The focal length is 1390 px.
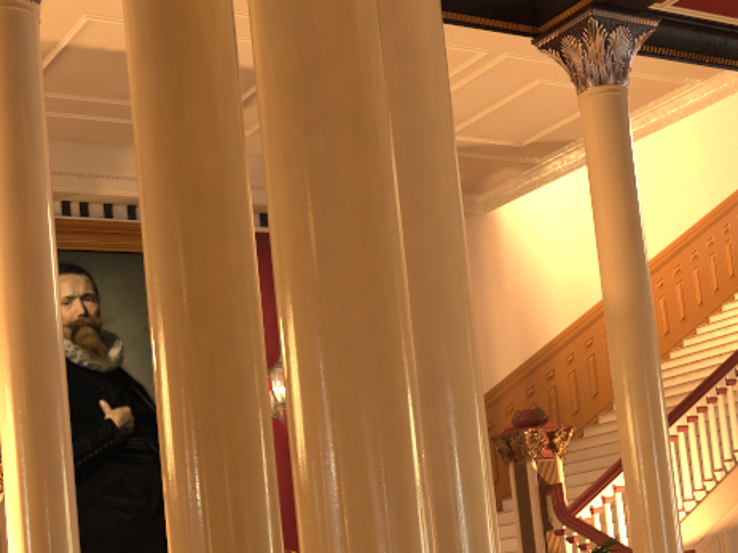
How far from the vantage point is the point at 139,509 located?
12.5 meters

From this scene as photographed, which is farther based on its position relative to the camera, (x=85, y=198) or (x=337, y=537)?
(x=85, y=198)

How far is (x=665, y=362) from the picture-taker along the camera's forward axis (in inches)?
647

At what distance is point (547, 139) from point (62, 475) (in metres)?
7.97

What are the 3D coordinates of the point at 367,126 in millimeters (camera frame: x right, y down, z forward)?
(-3, -382, 3668)

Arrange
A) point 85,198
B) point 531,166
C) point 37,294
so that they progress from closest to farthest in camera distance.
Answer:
point 37,294, point 85,198, point 531,166

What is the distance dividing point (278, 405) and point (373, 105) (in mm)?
9898

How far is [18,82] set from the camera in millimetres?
7591

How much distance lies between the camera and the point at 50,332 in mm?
7333

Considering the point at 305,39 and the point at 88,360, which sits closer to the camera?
the point at 305,39

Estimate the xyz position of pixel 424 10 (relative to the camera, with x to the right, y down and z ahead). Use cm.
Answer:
(19, -92, 496)

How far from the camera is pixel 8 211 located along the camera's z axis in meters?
7.41

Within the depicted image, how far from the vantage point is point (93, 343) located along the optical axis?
12.7 meters

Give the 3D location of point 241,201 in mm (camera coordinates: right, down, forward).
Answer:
(-393, -226, 4411)

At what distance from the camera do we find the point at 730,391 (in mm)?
11750

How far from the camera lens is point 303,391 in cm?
352

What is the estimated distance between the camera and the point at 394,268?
3618mm

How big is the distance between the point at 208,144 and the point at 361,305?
1.08m

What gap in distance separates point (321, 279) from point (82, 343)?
30.9 feet

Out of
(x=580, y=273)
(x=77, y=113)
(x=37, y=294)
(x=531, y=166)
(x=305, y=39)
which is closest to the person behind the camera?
(x=305, y=39)

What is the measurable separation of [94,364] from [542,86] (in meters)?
4.69

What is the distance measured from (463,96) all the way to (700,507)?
166 inches

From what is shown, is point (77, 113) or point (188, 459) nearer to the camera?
point (188, 459)
